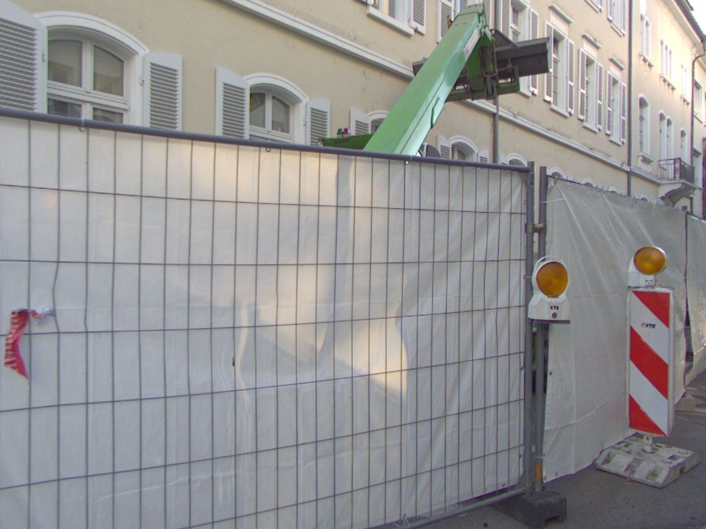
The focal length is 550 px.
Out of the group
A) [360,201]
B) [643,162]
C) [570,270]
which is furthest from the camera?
[643,162]

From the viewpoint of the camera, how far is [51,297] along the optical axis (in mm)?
1968

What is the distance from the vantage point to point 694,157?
3206 cm

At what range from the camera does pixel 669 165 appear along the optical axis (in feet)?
89.6

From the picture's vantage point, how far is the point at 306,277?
2519 mm

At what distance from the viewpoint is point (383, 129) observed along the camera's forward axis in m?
5.17

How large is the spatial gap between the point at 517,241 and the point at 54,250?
2.50 meters

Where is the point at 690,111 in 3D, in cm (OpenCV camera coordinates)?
(1762, -781, 3107)

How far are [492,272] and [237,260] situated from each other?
1559mm

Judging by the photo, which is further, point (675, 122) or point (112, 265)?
point (675, 122)

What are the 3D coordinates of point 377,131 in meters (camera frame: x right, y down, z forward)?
(0.22, -1.20, 5.14)

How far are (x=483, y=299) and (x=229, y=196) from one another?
158 cm

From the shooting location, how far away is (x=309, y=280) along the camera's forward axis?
8.30 ft

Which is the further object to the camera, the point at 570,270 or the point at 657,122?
the point at 657,122

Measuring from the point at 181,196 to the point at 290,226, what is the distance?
525mm

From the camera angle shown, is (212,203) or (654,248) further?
(654,248)

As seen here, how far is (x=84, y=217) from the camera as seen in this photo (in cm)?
199

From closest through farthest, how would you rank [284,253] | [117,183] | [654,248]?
[117,183] → [284,253] → [654,248]

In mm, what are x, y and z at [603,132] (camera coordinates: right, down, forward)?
(8519, -4394, 19925)

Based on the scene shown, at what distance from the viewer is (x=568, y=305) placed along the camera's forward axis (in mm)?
3317

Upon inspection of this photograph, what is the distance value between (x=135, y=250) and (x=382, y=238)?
1.20m

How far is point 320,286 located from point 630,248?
9.47 feet

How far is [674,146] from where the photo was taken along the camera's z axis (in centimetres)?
2886
